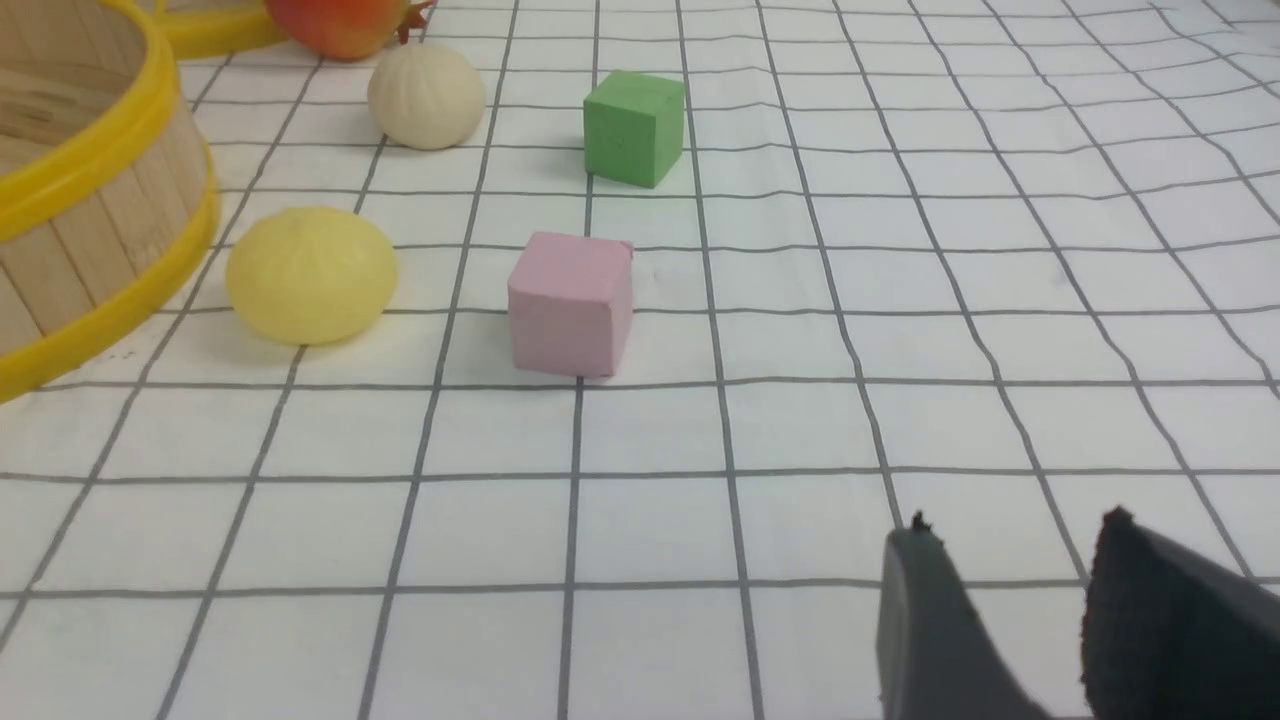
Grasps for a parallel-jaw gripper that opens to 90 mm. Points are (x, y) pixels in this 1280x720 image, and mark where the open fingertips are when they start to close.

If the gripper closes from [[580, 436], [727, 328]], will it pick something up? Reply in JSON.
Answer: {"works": false, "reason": "misses"}

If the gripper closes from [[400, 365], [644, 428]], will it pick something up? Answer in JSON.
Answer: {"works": false, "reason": "misses"}

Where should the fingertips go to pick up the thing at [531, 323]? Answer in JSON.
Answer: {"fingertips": [[492, 314], [658, 334]]}

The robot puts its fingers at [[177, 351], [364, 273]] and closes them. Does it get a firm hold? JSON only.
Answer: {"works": false, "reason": "finger_hits_object"}

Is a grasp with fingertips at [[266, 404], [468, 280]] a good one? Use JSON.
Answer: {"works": false, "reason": "slips"}

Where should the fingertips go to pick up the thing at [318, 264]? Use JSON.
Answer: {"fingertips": [[216, 364], [419, 251]]}

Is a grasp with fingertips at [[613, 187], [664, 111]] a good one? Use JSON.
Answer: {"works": true}

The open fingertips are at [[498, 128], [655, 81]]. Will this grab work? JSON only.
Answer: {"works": false, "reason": "misses"}

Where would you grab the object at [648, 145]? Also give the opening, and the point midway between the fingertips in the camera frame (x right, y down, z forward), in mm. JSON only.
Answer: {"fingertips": [[581, 132], [694, 158]], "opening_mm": 55, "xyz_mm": [-10, -103, 403]}

